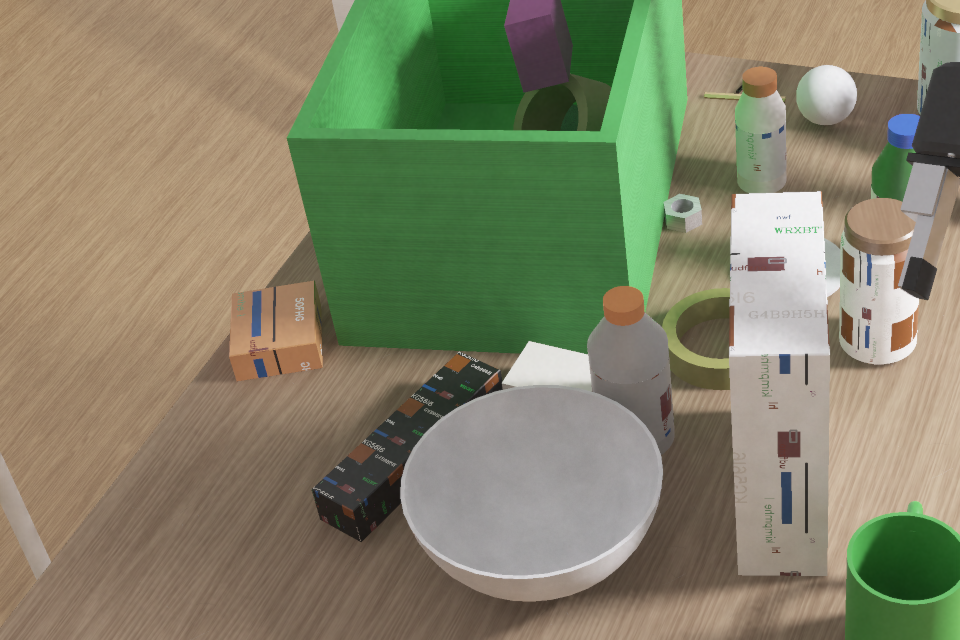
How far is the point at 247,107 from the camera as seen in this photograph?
10.581ft

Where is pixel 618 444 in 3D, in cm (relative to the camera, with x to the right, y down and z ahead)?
(10.4, 9.3, 123.0)

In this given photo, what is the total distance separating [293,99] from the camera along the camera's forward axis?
322.5 centimetres

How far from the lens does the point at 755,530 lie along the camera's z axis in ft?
3.755

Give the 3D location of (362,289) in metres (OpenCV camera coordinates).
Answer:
(-0.098, -0.026, 1.375)

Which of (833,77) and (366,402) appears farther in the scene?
(833,77)

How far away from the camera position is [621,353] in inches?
47.64

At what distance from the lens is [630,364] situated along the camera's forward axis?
121.0 cm

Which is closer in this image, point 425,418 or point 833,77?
point 425,418

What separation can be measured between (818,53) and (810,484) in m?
2.132

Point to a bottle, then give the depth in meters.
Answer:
[760,133], 1.462 meters

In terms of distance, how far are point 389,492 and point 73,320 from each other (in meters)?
1.662

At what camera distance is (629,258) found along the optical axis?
4.290 ft

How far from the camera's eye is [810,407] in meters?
1.060

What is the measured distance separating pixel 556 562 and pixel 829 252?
408 millimetres

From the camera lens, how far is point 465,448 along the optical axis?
1.249 meters

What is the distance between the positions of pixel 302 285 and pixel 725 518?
1.459ft

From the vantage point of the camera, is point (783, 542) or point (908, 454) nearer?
point (783, 542)
